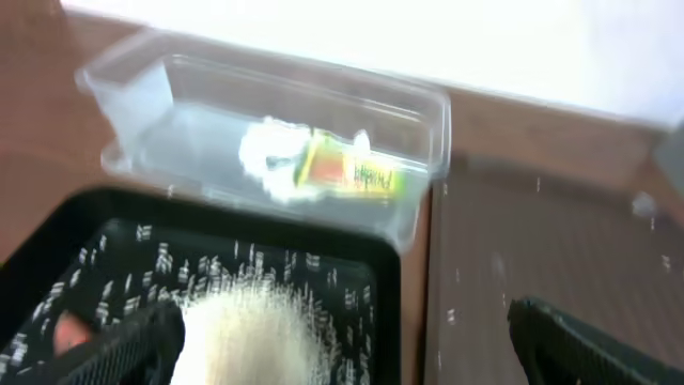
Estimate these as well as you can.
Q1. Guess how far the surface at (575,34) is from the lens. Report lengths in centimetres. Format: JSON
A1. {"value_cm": 52.8}

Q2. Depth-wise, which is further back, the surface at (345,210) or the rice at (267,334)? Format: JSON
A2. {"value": "surface at (345,210)"}

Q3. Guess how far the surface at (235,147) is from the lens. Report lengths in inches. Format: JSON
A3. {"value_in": 15.6}

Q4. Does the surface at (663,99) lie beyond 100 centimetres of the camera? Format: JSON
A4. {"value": false}

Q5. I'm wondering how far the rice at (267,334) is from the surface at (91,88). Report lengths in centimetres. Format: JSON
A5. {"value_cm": 24.9}

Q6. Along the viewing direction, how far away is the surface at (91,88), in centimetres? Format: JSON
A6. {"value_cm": 28.7}

